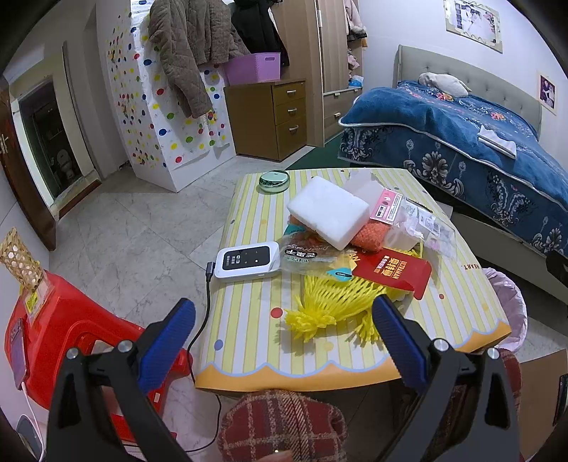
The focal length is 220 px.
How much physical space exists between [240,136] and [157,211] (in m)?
0.848

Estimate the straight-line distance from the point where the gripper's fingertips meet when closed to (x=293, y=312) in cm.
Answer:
10.1

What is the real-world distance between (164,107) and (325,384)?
4.866 ft

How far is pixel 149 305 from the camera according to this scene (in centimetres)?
77.2

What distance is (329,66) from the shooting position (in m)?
1.288

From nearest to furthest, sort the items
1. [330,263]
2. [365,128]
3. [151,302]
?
[330,263], [365,128], [151,302]

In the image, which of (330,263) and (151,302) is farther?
(151,302)

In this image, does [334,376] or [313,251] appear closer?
[334,376]

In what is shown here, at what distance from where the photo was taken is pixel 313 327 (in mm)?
211

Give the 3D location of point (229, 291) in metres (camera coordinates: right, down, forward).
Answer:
(-0.075, 0.072, 0.295)

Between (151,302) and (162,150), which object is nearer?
(151,302)

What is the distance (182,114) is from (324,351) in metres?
1.482

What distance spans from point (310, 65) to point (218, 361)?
1747 mm

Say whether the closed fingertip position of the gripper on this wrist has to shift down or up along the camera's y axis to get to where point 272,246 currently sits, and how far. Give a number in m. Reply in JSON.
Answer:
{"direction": "up", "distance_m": 0.026}

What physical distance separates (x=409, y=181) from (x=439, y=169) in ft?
0.630

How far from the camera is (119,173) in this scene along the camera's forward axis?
2.007 meters

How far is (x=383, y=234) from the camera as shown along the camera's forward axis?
10.58 inches

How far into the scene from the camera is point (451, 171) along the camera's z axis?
20.00 inches

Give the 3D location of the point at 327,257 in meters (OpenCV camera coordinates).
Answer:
(0.056, 0.022, 0.276)

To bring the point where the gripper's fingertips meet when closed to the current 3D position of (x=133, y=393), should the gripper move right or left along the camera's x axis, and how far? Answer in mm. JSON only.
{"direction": "left", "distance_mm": 45}

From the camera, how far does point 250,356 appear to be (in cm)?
22.6

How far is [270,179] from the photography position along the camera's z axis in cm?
46.1

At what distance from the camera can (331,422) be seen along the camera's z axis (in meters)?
0.199

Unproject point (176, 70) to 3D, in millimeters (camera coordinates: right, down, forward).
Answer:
(-589, -934, 826)

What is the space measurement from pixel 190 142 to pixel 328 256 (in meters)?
1.402

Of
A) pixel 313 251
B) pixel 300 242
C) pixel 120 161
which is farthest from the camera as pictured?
pixel 120 161

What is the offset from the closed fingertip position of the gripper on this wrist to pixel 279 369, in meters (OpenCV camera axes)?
(-0.004, 0.108, 0.083)
